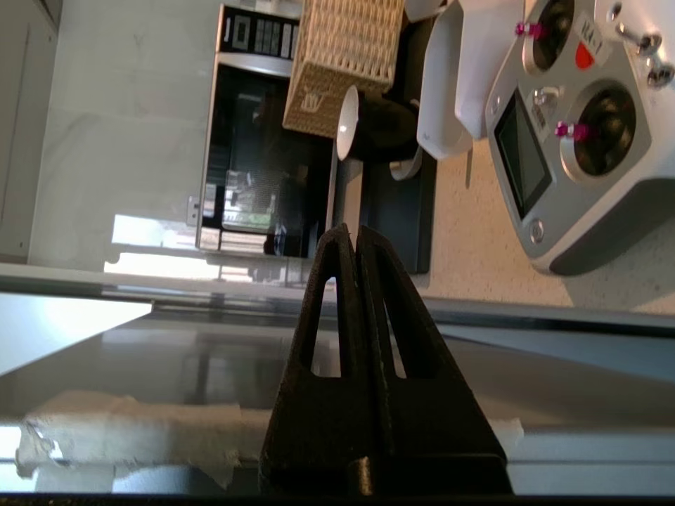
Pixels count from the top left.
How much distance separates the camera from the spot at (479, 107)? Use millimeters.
Depth: 424 mm.

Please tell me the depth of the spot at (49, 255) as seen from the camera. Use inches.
Roughly 52.5 in.

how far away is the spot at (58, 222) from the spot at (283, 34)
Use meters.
About 0.904 m.

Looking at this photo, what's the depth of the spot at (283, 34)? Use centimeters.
It's about 103.6 cm away.

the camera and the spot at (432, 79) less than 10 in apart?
no

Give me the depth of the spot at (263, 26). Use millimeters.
1023 mm from the camera.

